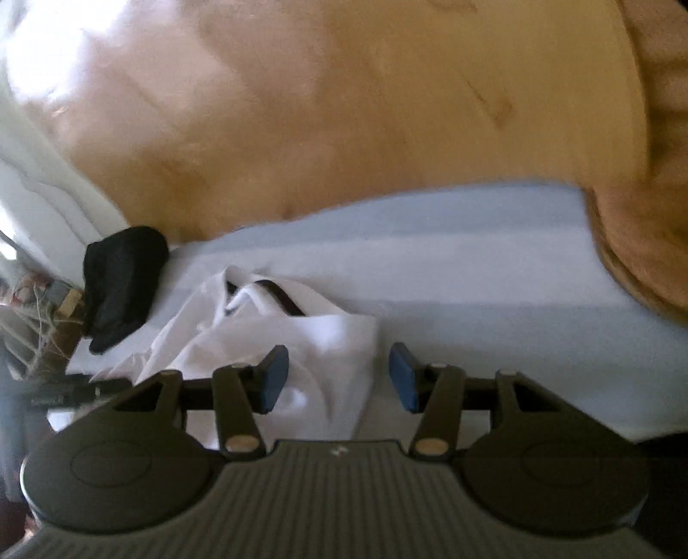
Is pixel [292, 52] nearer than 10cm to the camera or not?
no

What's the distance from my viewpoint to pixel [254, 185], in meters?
0.361m, roughly.

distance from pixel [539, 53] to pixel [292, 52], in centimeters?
Estimated: 18.9cm.

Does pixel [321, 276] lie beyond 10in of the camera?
no

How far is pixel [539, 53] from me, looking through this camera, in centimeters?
13.1cm or so.

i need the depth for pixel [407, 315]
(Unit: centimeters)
I'd estimate 14.4cm.

